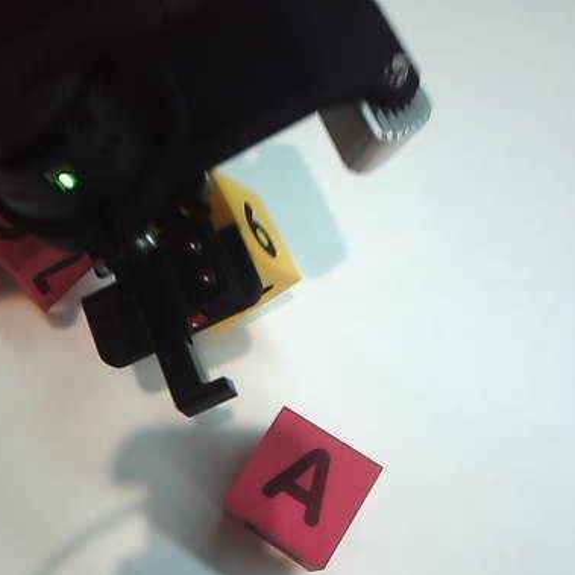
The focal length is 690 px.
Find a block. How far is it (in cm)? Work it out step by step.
Pixel: (302, 489)
Edge pixels: (270, 540), (334, 437)
Apparent span = √((334 - 270)² + (540 - 437)²) = 121 px
Real span ≈ 5.2 cm
Depth = focal length · real span / apparent span = 690 · 5.2 / 121 = 29.7 cm
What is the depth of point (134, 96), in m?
0.17
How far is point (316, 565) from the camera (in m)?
0.29
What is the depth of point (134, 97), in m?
0.17
